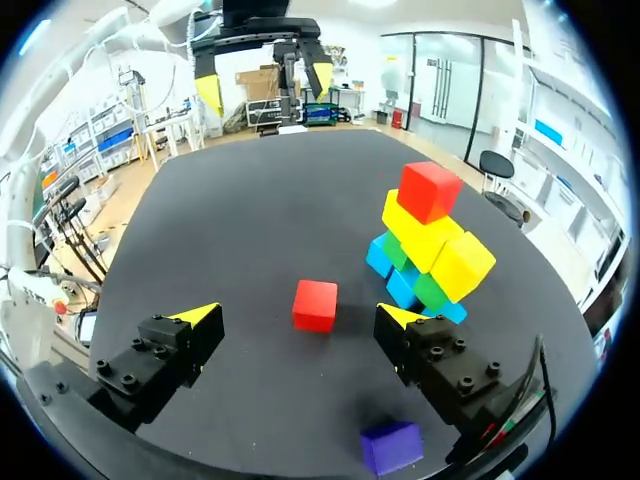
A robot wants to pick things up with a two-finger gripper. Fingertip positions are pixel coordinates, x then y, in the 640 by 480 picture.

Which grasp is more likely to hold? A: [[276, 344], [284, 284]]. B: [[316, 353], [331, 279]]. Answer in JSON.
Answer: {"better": "B", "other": "slips"}

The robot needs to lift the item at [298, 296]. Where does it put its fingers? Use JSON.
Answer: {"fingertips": [[283, 307], [347, 315]]}

